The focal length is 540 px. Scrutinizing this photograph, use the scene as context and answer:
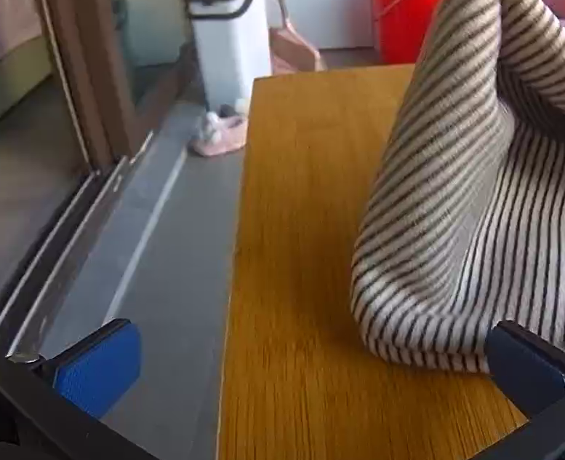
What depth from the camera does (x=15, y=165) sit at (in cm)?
138.1

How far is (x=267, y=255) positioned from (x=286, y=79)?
0.210 meters

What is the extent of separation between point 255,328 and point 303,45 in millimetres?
1591

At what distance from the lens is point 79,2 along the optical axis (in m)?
1.037

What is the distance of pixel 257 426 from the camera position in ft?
0.568

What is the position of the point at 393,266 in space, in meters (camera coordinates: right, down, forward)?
(0.038, 0.013, 0.184)

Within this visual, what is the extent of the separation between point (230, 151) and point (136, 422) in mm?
766

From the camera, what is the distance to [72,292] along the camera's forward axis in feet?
3.278

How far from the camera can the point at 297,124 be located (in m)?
0.346

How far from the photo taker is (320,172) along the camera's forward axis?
29.6 centimetres

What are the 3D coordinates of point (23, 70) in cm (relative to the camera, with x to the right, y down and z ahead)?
(-90.3, -53.3, 167.5)

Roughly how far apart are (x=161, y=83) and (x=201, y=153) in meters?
0.340

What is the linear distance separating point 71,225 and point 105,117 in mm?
265

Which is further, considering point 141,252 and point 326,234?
point 141,252

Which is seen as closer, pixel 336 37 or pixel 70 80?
pixel 70 80

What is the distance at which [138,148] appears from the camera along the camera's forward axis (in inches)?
51.86

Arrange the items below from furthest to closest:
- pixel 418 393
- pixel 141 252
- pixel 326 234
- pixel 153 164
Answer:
1. pixel 153 164
2. pixel 141 252
3. pixel 326 234
4. pixel 418 393

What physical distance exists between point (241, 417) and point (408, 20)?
5.276ft

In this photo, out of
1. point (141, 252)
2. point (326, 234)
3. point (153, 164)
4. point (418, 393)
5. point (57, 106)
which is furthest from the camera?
point (57, 106)

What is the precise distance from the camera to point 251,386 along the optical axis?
187 millimetres

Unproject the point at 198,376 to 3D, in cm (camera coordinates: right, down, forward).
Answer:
(-13.4, 23.2, 83.3)

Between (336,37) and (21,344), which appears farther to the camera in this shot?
(336,37)

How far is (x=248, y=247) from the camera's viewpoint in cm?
25.1
